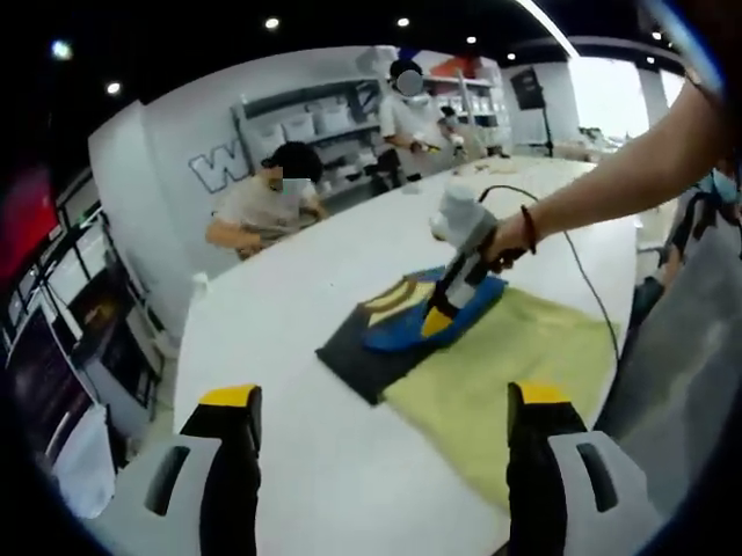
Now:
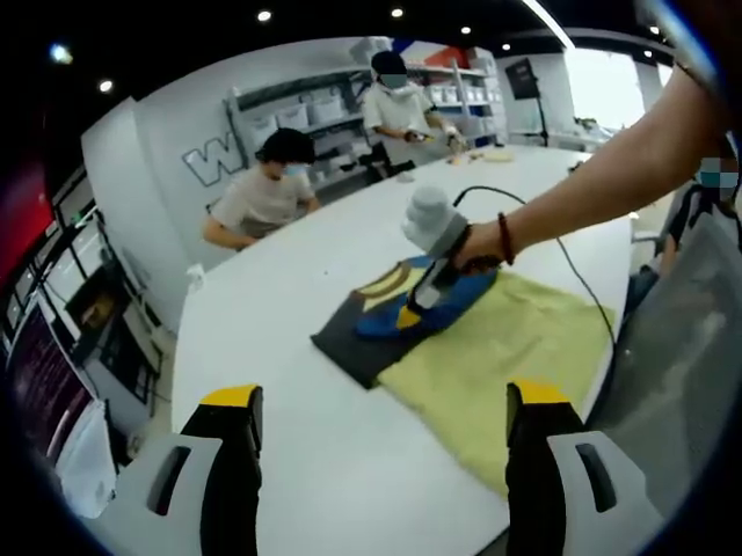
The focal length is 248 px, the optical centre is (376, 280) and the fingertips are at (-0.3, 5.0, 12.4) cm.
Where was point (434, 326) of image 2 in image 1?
[440, 340]
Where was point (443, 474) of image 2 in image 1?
[445, 489]
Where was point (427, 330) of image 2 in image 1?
[434, 345]
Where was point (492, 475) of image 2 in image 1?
[494, 491]
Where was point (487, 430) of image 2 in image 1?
[490, 446]
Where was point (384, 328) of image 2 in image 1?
[390, 342]
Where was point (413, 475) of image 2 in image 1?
[416, 491]
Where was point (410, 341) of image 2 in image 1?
[417, 355]
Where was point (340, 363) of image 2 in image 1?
[345, 378]
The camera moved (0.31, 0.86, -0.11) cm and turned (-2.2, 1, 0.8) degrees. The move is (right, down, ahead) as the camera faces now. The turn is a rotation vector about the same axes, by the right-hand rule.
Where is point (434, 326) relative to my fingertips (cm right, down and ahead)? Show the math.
In image 1: (440, 340)
Lens distortion: small
With the camera's turn undone = (440, 340) rotated by (2.2, -1, -0.8) degrees = (436, 329)
Parallax in y = 329 - 326 = 3 px, too small to triangulate
Depth by eye: about 37.0 cm
Right of the camera: about 8.8 cm
Down from the camera: about 7.1 cm
From the fingertips = (right, down, depth) - fingertips = (8.8, 7.1, 37.0) - (-0.3, 5.0, 12.4) = (9.1, 2.1, 24.6) cm
Between the fingers? no
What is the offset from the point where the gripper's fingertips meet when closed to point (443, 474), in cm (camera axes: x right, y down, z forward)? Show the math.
In image 1: (445, 489)
Lens distortion: too large to triangulate
Depth by eye: about 19.5 cm
Right of the camera: about 7.0 cm
Down from the camera: about 20.6 cm
From the fingertips = (right, down, depth) - fingertips = (7.0, 20.6, 19.5) - (-0.3, 5.0, 12.4) = (7.3, 15.6, 7.1) cm
Between the fingers? no
